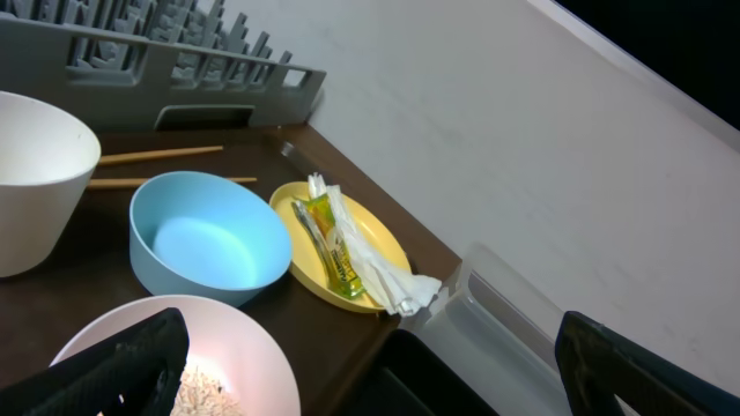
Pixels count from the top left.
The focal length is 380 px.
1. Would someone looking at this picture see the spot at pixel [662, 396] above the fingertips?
No.
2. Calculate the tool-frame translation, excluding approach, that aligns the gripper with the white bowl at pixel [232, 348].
Aligning the claw with the white bowl at pixel [232, 348] in the gripper frame takes 86 millimetres to the left and 110 millimetres down.
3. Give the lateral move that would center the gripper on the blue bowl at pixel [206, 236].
141 millimetres to the left, more or less.
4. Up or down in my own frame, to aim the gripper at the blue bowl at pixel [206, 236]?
In the gripper frame, pointing straight at the blue bowl at pixel [206, 236] requires the gripper to move down.
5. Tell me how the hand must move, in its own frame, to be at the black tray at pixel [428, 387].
The fingertips will meet the black tray at pixel [428, 387] after a gripper-frame move of 53 millimetres to the right, 211 millimetres down and 162 millimetres forward.
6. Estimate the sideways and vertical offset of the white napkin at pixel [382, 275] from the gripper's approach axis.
To center the white napkin at pixel [382, 275] on the tool axis, the gripper moves 14 millimetres to the right and 158 millimetres down.
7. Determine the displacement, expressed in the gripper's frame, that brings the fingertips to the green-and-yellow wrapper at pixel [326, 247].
Go 45 millimetres to the left, 138 millimetres down and 278 millimetres forward.
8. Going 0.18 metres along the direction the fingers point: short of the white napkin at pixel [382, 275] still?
yes
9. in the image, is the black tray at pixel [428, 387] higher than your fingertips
No.
